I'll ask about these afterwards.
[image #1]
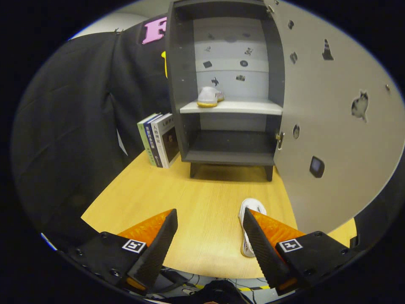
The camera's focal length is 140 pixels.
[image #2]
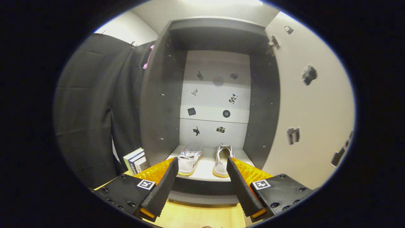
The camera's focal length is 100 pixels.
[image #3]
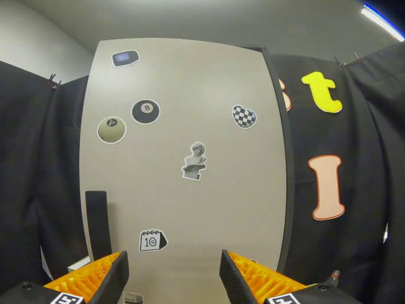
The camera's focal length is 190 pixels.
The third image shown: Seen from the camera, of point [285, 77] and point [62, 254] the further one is point [285, 77].
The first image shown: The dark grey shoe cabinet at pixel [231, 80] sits 21.7 inches from the camera.
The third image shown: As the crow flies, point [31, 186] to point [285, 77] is 54.0 inches.
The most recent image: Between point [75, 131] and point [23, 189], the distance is 16.1 inches.
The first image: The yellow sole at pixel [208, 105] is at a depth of 15.5 inches.
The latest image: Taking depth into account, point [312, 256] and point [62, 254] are 44.3 inches apart.
